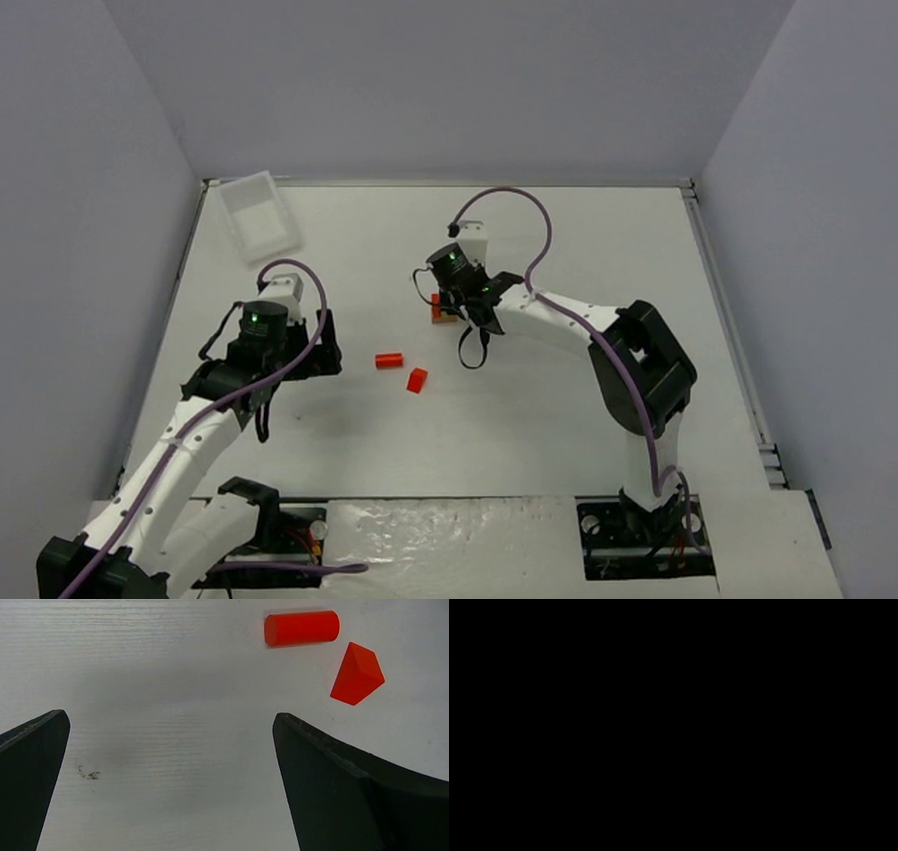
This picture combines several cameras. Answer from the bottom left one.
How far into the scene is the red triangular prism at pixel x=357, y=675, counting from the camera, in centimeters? Depth: 26.4 cm.
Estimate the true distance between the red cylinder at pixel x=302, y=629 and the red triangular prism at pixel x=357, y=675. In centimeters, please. Roughly 5.8 cm in a straight line.
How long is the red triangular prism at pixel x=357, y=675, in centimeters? Approximately 4.7 cm.
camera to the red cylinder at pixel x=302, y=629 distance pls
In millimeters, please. Estimated at 251 mm.
